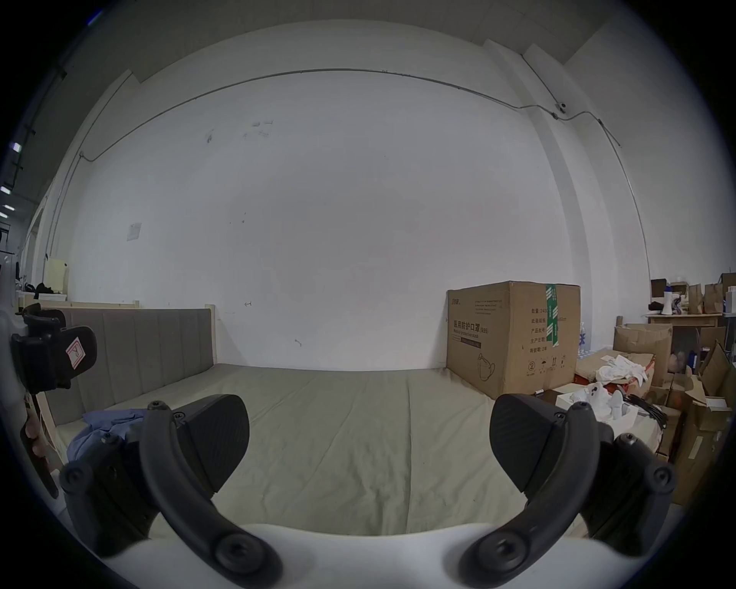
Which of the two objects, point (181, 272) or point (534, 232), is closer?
point (181, 272)

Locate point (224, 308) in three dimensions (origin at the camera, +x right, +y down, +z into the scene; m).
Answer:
(-0.933, 0.088, 1.215)

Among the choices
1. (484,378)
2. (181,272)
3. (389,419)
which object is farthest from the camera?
(181,272)

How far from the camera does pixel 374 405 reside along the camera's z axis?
777 millimetres

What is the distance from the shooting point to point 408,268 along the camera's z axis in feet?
4.334

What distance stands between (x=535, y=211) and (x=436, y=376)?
5.277ft

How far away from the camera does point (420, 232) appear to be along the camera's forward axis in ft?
4.386

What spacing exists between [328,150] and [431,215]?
0.867 metres

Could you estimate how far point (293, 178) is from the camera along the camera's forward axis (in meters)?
1.294

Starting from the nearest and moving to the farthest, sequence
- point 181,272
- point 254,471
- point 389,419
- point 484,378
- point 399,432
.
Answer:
1. point 254,471
2. point 399,432
3. point 389,419
4. point 484,378
5. point 181,272

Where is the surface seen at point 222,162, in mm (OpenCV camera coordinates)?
(-1154, -1049, 1259)

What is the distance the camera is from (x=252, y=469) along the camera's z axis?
349 mm

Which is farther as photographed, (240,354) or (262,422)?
(240,354)

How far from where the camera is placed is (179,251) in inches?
47.40

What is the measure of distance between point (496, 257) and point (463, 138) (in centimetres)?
105.7

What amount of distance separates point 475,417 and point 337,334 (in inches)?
34.43

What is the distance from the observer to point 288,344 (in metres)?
1.240

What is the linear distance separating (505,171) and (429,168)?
0.730m

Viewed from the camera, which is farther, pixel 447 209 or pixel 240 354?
pixel 447 209

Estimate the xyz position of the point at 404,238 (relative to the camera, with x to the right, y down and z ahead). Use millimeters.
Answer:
(229, -356, 1327)

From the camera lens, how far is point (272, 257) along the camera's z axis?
4.131 feet

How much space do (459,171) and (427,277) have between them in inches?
34.62

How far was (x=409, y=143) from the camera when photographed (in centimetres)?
136.8
